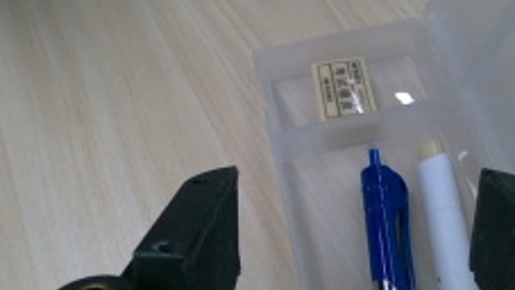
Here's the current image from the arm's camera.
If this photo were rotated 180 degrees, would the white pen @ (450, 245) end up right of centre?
no

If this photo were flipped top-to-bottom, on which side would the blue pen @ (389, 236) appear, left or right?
right

